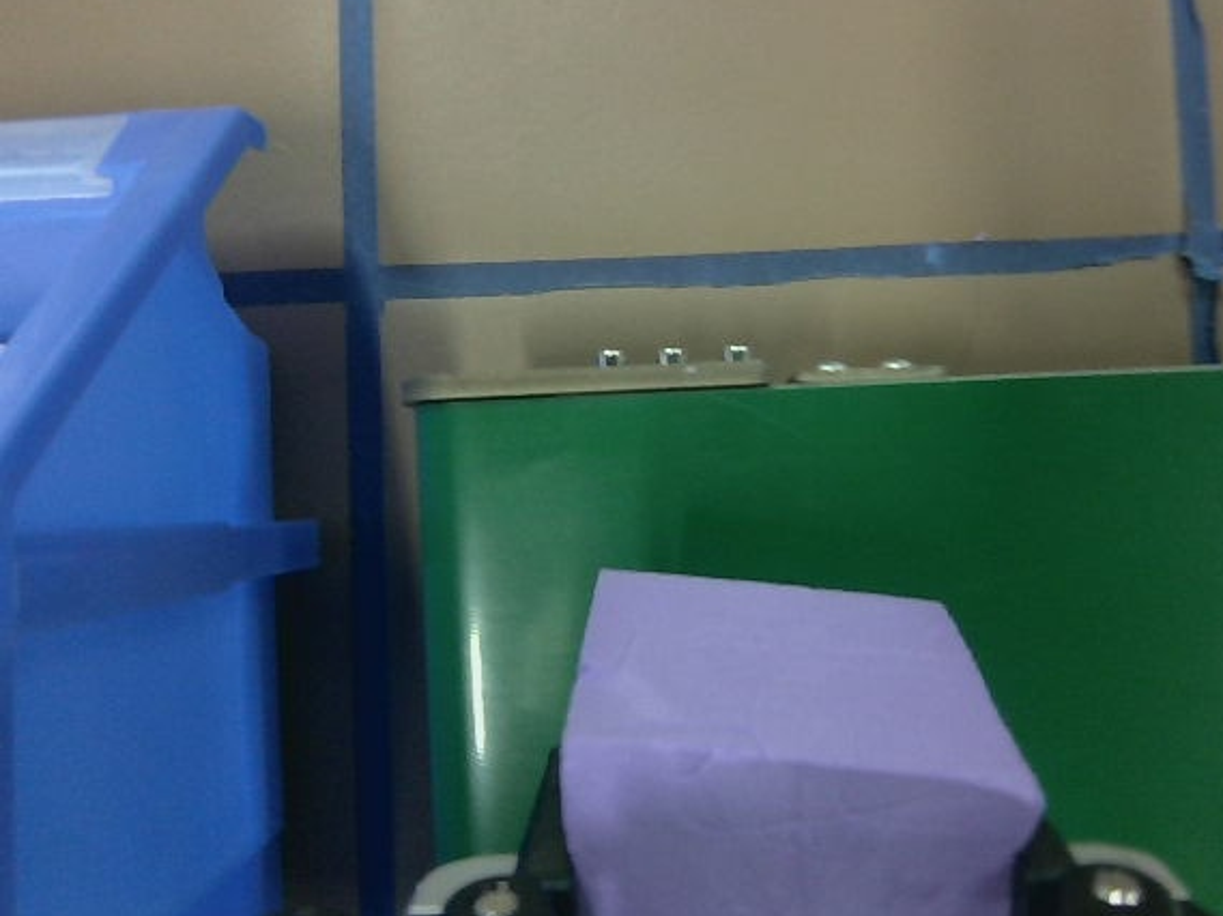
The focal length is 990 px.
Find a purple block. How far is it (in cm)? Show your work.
Pixel: (800, 777)
Edge pixels: (562, 763), (1024, 763)
Apparent span = 1024 - 562 = 462 px
True span ~ 6.4 cm
Distance from the camera = focal length * true span / apparent span = 990 * 6.4 / 462 = 13.7 cm
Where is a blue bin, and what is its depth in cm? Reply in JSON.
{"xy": [145, 547], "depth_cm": 20.0}
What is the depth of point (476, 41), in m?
0.291
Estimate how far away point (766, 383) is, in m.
0.217
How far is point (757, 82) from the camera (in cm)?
29.0
